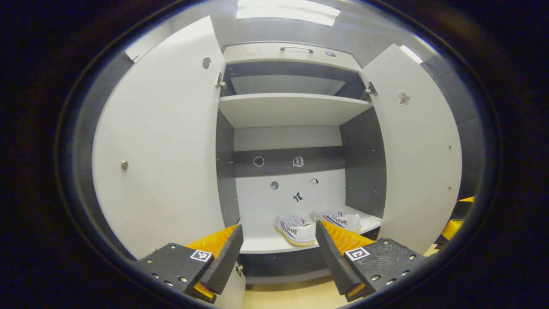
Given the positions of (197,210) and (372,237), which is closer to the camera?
(197,210)

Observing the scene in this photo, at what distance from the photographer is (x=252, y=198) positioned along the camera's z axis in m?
0.582

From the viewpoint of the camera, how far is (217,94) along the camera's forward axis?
0.310 metres

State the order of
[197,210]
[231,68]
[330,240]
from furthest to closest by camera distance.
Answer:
[231,68], [197,210], [330,240]

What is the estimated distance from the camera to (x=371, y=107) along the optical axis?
0.364 m

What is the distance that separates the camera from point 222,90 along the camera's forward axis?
1.119 ft

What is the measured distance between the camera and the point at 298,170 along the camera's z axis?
61.0 cm

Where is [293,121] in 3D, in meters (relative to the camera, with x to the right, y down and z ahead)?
(0.079, -0.172, 0.567)

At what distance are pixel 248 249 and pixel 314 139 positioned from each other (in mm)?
575

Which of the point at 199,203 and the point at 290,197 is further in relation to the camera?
the point at 290,197

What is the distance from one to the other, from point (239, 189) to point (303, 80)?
1.955ft

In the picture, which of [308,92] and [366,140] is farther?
[308,92]

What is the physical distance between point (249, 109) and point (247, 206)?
46.1 centimetres

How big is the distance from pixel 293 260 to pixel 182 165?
1.978 feet

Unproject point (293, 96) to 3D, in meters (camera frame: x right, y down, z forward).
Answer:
(0.053, -0.198, 0.360)

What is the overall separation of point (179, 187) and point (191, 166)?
52 mm

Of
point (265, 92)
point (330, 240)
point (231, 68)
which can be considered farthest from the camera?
point (265, 92)

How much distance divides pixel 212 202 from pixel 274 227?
29.6 centimetres

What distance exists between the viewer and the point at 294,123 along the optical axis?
598 millimetres

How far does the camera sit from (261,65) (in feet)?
1.219

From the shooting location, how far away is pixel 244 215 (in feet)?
1.868

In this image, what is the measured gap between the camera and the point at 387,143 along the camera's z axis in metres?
0.309

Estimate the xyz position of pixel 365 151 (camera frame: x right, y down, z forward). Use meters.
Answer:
(0.348, -0.021, 0.445)
